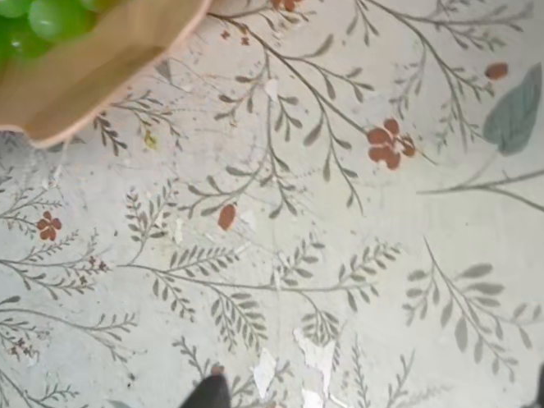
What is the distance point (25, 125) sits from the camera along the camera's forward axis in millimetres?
229

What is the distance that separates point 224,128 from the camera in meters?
0.250

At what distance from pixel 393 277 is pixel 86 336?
15.5 centimetres

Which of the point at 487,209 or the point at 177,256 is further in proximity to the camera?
the point at 177,256

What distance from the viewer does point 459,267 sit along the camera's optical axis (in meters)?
0.203

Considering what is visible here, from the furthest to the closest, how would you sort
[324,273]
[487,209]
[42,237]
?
[42,237]
[324,273]
[487,209]

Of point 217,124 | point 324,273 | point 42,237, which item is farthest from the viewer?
point 42,237

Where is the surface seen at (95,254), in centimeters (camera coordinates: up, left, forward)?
(-1.9, 7.9, 29.2)

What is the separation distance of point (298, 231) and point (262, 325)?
4.0 cm

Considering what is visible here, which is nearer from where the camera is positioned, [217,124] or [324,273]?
[324,273]

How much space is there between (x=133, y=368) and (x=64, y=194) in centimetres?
8.4

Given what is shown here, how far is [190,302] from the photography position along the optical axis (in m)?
0.266

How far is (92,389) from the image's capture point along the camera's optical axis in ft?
0.975

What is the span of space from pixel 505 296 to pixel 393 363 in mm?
50

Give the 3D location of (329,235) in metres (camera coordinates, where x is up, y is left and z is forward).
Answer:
(-0.011, -0.024, 0.229)

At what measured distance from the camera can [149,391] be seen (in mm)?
280

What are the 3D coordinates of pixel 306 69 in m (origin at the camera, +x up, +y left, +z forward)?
(0.053, -0.014, 0.228)

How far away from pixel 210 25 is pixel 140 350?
0.460 ft

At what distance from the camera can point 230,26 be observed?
24.4 centimetres

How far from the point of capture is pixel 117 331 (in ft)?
0.943

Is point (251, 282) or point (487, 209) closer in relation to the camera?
point (487, 209)

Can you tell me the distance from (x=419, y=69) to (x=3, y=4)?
16.0 centimetres

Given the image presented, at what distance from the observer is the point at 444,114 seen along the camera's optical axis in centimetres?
20.0
